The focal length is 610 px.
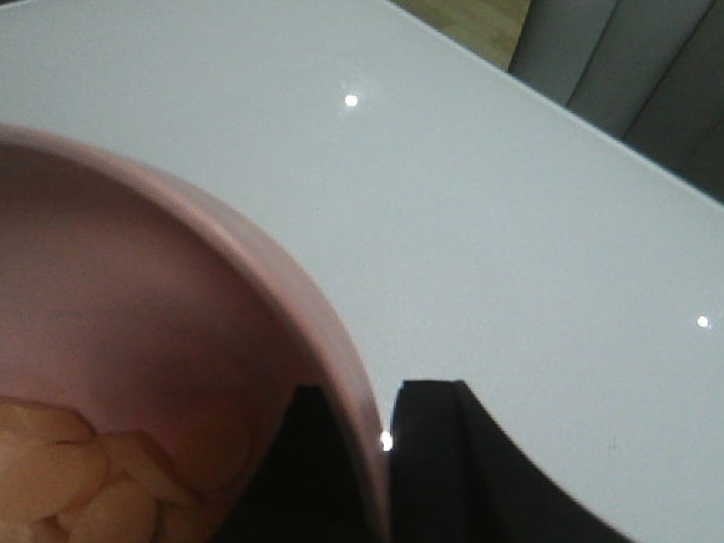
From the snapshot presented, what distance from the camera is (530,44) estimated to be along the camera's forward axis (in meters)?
1.01

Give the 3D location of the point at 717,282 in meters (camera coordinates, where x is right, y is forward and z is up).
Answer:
(0.288, 0.501, -0.009)

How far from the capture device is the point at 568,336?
433 mm

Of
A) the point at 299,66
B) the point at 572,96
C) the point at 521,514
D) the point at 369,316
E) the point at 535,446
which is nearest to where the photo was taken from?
the point at 521,514

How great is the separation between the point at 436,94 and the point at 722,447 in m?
0.39

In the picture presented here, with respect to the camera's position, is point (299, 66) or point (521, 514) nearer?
point (521, 514)

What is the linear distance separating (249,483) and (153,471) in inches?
3.08

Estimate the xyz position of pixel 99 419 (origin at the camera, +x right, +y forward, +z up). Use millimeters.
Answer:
(-66, 155, -37)

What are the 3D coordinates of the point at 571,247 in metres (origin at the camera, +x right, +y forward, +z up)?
(0.169, 0.495, 0.020)

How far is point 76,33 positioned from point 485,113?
383 millimetres

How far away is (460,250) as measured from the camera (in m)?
0.47

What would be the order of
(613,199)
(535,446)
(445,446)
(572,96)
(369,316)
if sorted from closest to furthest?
(445,446) < (535,446) < (369,316) < (613,199) < (572,96)

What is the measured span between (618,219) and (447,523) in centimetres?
50.1

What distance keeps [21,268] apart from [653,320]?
436 millimetres

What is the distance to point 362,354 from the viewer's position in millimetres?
392

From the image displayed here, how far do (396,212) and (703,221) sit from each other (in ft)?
0.93

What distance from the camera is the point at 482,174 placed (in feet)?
1.76

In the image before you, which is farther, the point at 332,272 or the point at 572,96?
the point at 572,96

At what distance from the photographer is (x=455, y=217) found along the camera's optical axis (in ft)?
1.62

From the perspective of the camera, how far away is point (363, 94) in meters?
0.58

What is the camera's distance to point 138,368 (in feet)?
0.50

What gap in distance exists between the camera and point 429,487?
0.289ft

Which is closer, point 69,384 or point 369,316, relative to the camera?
point 69,384
